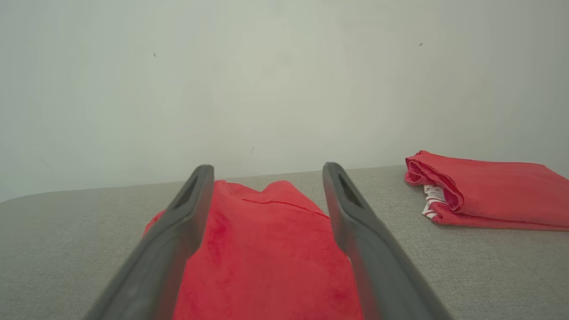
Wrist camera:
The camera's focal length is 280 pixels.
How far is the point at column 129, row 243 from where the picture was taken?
The camera is 0.320 metres from the point at column 129, row 243.
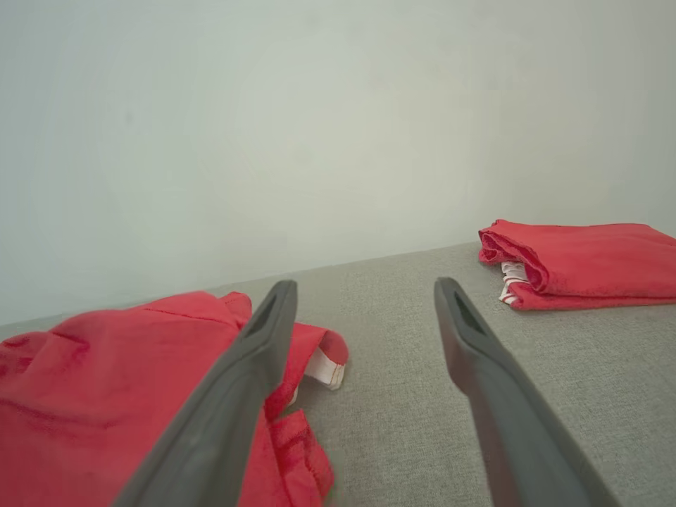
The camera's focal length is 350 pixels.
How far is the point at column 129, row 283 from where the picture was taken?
The camera is 0.690 metres from the point at column 129, row 283.
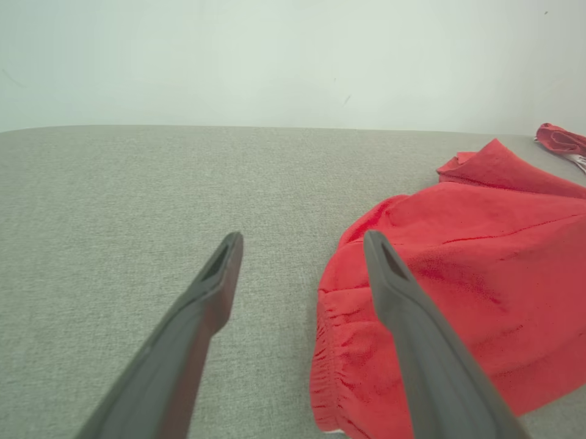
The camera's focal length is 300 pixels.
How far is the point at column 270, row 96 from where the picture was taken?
The camera is 0.593 metres from the point at column 270, row 96.
